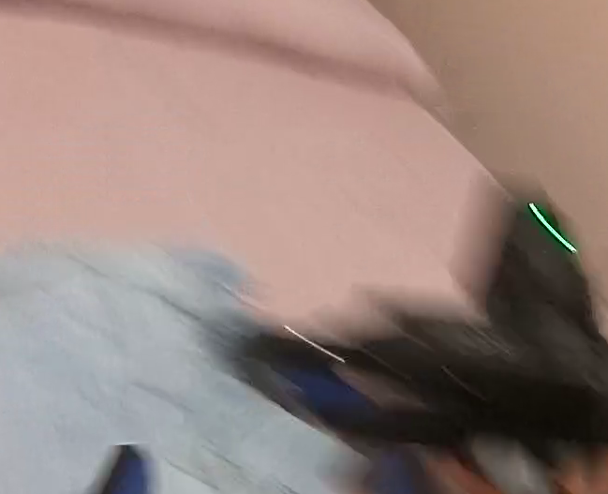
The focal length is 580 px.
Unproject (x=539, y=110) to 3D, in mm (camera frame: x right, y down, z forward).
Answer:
(478, -286, 1087)

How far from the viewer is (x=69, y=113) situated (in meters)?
0.374

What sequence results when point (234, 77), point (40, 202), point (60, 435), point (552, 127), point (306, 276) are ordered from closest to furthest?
point (60, 435)
point (40, 202)
point (306, 276)
point (234, 77)
point (552, 127)

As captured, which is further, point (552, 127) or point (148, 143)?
point (552, 127)

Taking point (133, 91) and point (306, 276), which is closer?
point (306, 276)

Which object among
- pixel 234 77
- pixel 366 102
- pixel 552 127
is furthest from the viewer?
pixel 552 127

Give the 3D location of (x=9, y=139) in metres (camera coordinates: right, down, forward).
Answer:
(-0.180, -0.070, 0.320)

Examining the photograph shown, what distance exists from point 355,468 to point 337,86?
1.772 feet

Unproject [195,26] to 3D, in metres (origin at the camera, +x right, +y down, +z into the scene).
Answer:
(-0.114, -0.239, 0.583)

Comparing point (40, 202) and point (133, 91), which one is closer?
point (40, 202)

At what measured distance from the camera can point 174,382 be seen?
0.254m

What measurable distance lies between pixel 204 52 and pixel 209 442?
0.452 meters

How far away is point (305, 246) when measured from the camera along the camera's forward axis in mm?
401

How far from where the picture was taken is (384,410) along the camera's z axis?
0.188 metres

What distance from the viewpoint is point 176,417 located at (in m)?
0.240

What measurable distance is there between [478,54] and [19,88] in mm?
1034

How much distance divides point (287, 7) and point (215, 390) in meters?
0.522

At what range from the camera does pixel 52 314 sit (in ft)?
0.804

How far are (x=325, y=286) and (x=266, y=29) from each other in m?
0.384

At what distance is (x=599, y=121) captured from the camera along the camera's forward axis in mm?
1005

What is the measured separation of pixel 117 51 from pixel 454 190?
0.395 metres

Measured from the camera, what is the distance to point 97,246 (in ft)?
0.967

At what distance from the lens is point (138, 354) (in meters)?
0.255
